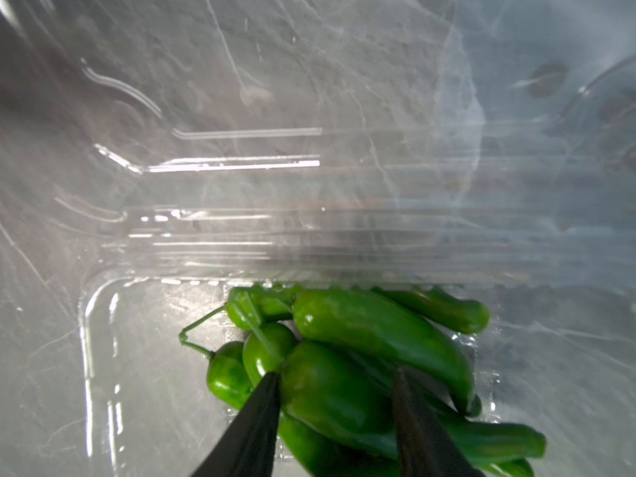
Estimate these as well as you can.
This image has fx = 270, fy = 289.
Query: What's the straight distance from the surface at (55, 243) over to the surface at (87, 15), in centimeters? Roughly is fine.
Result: 11 cm
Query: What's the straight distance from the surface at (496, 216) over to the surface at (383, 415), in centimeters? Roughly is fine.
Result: 10 cm
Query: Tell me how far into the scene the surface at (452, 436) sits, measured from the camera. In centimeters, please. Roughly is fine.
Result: 9 cm
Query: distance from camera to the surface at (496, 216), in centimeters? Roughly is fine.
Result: 12 cm
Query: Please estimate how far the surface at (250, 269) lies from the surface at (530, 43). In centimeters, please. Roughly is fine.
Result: 16 cm
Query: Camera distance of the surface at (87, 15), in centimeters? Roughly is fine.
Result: 14 cm
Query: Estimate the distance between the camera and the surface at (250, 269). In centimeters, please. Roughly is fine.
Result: 14 cm
